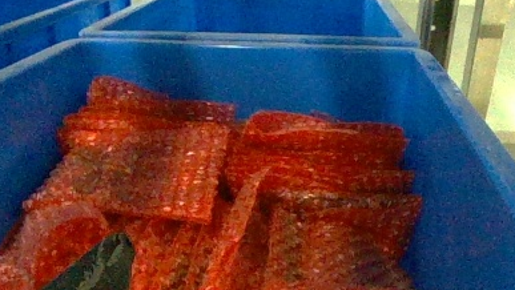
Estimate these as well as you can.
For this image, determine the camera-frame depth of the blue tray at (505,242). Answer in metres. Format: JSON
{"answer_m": 0.231}
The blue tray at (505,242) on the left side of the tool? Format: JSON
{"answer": false}
